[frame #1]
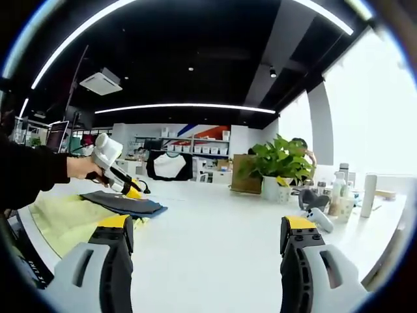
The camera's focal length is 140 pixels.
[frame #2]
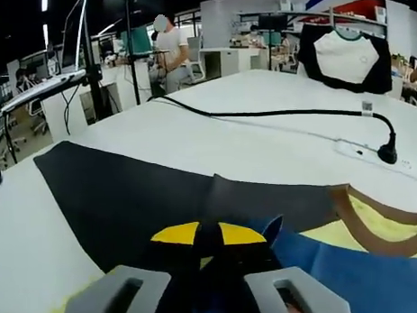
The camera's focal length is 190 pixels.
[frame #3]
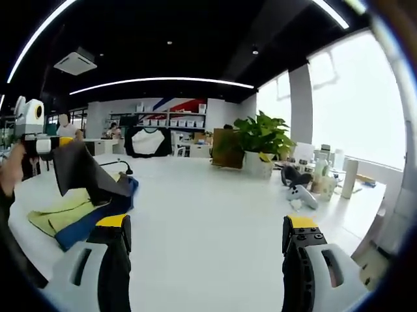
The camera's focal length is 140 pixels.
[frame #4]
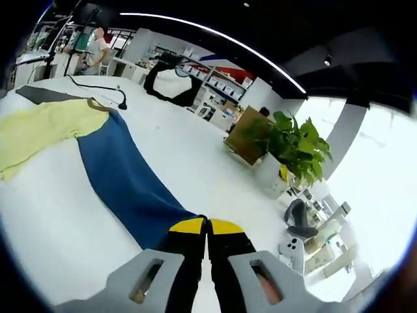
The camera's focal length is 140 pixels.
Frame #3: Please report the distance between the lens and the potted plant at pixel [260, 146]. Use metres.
0.68
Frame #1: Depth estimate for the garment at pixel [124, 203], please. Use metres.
0.41
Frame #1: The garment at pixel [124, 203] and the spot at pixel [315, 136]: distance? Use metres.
2.98
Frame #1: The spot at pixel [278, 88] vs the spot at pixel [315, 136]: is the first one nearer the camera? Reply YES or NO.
NO
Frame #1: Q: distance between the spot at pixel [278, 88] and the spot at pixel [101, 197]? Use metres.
3.64
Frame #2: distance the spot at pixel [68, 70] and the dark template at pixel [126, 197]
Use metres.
0.55
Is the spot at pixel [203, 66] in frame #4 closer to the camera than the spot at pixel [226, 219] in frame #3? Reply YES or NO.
NO
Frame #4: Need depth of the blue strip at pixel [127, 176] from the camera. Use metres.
0.21
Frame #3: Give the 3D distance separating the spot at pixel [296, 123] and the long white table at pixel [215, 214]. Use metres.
2.69
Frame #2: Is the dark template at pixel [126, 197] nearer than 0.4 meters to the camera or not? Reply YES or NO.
YES
